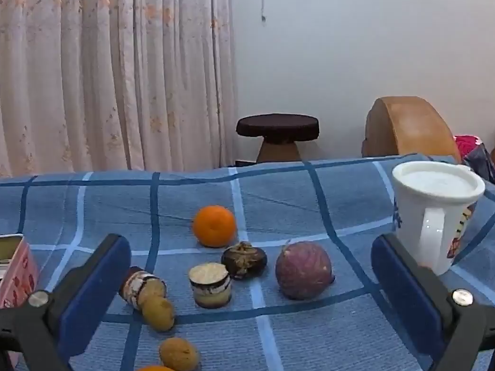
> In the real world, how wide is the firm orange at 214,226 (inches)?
It's about 1.9 in across.
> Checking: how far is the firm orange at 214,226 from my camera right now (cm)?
About 30.7 cm from the camera.
